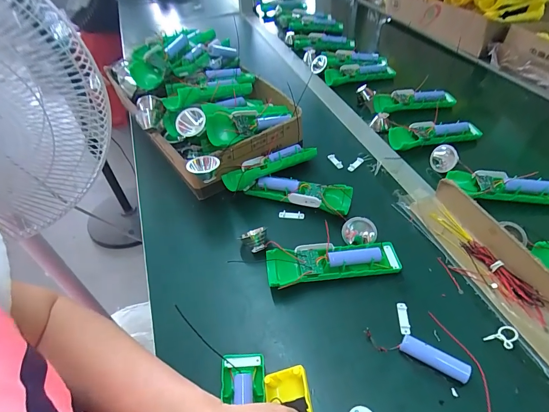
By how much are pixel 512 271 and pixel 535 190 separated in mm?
175

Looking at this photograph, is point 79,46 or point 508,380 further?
point 79,46

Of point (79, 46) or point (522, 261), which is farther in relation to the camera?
point (79, 46)

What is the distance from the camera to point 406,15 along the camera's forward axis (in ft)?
3.640

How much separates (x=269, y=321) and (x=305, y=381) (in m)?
0.085

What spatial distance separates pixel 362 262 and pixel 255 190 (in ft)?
0.668

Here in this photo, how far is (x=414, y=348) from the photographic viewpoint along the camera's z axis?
347mm

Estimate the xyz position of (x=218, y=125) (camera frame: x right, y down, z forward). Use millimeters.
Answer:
(-86, -124, 516)

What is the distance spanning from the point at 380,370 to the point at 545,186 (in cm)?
38.7

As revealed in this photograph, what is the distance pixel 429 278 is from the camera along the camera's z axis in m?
0.417

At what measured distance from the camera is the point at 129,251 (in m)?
1.488

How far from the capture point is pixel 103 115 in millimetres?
497

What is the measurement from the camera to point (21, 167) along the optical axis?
58.6 cm

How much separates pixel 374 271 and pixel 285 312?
0.394ft

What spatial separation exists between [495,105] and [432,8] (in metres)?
0.353

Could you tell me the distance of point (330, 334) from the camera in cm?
37.4

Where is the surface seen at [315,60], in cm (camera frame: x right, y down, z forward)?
(10.8, -37.9, 88.0)

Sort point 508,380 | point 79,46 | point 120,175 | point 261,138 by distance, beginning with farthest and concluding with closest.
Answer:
point 120,175, point 261,138, point 79,46, point 508,380

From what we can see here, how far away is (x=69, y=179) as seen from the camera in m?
0.595

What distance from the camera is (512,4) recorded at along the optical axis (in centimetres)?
86.7

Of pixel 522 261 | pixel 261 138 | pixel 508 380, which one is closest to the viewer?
pixel 508 380

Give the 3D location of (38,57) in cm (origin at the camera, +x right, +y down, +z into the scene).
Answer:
(-32.5, -20.4, 47.0)

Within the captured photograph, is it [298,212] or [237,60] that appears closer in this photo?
[298,212]
